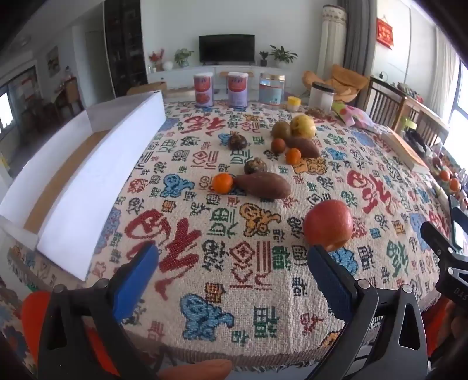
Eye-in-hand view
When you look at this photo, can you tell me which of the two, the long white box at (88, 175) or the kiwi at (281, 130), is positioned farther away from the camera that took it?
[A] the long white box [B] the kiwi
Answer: B
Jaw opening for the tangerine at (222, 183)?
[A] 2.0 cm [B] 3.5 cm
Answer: B
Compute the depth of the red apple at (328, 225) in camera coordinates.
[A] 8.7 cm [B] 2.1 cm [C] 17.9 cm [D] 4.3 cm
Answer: C
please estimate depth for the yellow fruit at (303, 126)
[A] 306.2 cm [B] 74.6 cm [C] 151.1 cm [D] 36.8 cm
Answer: D
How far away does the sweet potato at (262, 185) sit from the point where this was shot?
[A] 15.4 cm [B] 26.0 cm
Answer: B
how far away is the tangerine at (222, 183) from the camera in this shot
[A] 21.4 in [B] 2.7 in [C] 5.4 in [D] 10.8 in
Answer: D
